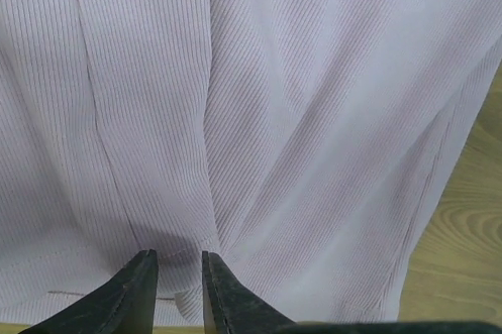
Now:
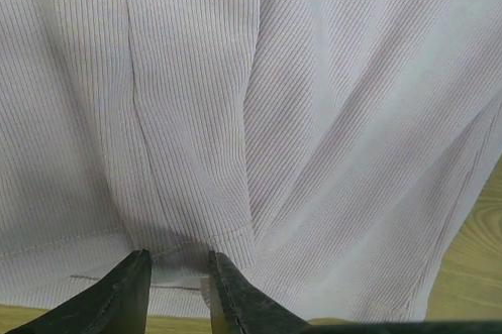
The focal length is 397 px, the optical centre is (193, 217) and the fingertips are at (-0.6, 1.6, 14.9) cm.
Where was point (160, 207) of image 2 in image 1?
[127, 224]
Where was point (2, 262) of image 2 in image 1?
out of view
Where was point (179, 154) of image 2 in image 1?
[143, 174]
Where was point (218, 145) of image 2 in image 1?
[180, 164]
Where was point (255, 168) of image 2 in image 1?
[218, 183]
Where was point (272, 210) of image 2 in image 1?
[237, 221]
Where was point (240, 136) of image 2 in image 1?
[202, 154]
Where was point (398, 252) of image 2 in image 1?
[367, 255]
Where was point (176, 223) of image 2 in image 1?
[144, 238]
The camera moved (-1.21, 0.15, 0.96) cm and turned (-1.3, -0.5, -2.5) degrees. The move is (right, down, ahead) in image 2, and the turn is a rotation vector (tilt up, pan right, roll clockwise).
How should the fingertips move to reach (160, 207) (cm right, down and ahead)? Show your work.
In image 1: (127, 224)
Lens distortion: small
Corrected for the turn = (127, 224) rotated by (1.3, 0.5, 2.5) degrees = (131, 212)
Parallax in x = 131 - 160 = -29 px
Pixels from centre = 131 - 193 = -62 px
Depth = (focal length * move right - pixels from centre * move ahead) / parallax = (397 * (-1.21) - (-62) * 0.96) / (-29) = (-480.37 - (-59.52)) / (-29) = -420.85 / (-29) = 14.5 cm
Right of the camera = (x - centre x) * depth / focal length = (160 - 193) * 14.5 / 397 = -1.2 cm
Down from the camera = (y - centre y) * depth / focal length = (207 - 217) * 14.5 / 397 = -0.4 cm
From the fingertips = (right, down, depth) - fingertips = (-1.2, -0.4, 14.5) - (-0.6, 1.6, 14.9) = (-0.6, -2.0, -0.4) cm
Between the fingers? maybe
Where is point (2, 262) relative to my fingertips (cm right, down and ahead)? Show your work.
In image 1: out of view, so can't triangulate
Depth: about 15.4 cm
Right of the camera = (x - centre x) * depth / focal length = (2 - 193) * 15.4 / 397 = -7.4 cm
Down from the camera = (y - centre y) * depth / focal length = (262 - 217) * 15.4 / 397 = 1.7 cm
From the fingertips = (right, down, depth) - fingertips = (-7.4, 1.7, 15.4) - (-0.6, 1.6, 14.9) = (-6.8, 0.1, 0.5) cm
Between the fingers? no
